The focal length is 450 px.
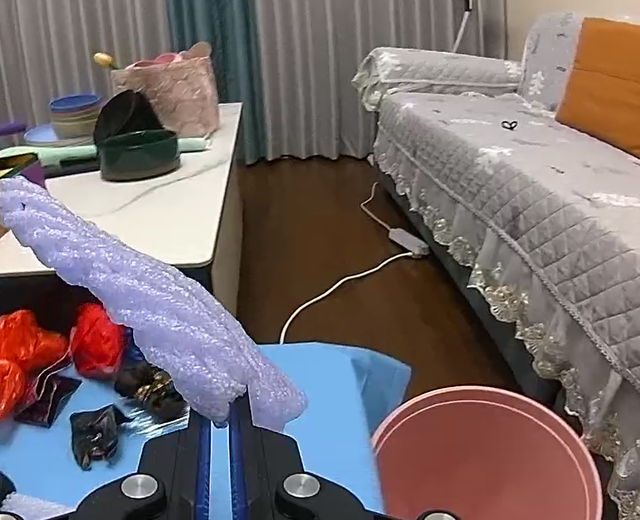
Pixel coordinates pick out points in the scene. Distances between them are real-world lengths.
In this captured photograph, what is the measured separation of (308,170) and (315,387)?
180.0 centimetres

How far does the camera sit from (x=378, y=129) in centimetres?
169.5

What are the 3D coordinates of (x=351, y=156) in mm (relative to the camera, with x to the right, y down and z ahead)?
(177, -542, 2325)

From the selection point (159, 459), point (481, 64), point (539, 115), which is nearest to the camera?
point (159, 459)

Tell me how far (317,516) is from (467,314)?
42.47 inches

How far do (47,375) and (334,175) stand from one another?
1812mm

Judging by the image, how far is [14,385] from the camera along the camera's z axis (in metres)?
0.337

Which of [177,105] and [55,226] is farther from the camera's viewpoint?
[177,105]

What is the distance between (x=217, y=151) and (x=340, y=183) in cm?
116.8

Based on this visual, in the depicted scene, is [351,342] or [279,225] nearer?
[351,342]

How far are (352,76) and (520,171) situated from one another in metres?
1.547

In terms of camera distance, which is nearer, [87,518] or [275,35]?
[87,518]

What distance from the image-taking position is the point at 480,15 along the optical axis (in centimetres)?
188.1

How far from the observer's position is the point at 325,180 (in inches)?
78.87

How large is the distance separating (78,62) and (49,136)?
1.369 metres

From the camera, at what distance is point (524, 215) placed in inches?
29.26

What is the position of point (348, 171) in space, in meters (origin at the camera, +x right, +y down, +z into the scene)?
(0.145, -0.421, 2.131)

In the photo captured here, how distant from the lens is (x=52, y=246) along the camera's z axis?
123mm

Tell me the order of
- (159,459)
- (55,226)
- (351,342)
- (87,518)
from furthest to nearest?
(351,342) → (55,226) → (159,459) → (87,518)

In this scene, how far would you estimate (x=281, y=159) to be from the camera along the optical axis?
2.291 metres

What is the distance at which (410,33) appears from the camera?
2066 millimetres

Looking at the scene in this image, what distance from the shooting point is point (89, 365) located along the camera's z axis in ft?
1.285

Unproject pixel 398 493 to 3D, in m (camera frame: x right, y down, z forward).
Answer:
(0.108, 0.276, 0.489)
